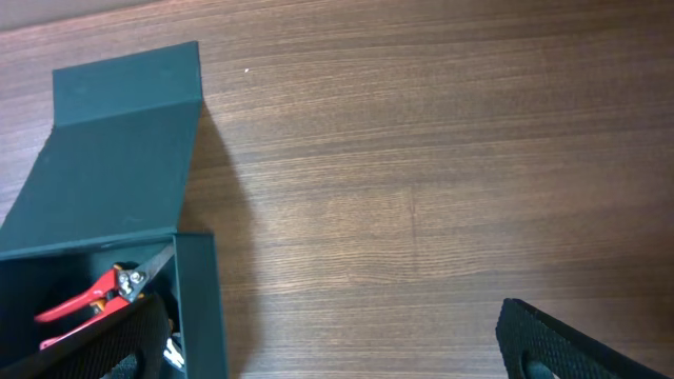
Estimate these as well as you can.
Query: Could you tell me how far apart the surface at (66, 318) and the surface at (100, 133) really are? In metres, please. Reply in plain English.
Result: The segment joining the surface at (66, 318) and the surface at (100, 133) has a length of 0.220 m.
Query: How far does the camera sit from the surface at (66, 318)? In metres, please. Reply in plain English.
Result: In camera coordinates, the surface at (66, 318) has a depth of 0.390 m.
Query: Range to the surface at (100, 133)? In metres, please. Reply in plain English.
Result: The z-distance from the camera to the surface at (100, 133) is 0.415 m.
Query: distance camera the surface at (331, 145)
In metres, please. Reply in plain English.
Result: The distance from the camera to the surface at (331, 145) is 0.398 m.
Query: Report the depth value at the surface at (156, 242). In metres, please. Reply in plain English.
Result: Relative to the camera, the surface at (156, 242) sits at a depth of 0.380 m.
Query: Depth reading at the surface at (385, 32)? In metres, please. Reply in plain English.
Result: The surface at (385, 32) sits 0.409 m from the camera.
